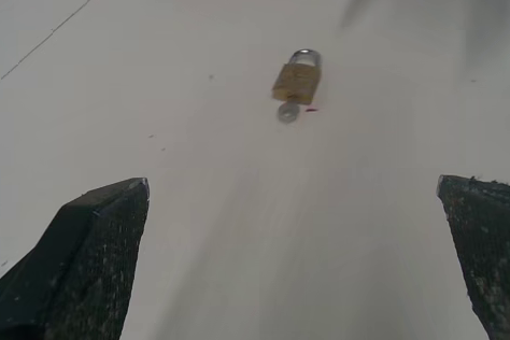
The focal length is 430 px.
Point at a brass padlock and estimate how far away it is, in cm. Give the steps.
Pixel: (296, 85)
Opposite edges: (281, 70), (318, 82)
Size in the image = √((318 - 281)² + (82 - 70)²) = 39 px
True size ≈ 2.3 cm
Distance = focal length · true size / size in the image = 430 · 2.3 / 39 = 25.4 cm
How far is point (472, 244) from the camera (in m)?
0.088
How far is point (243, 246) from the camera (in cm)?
19.1
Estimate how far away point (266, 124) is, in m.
0.235
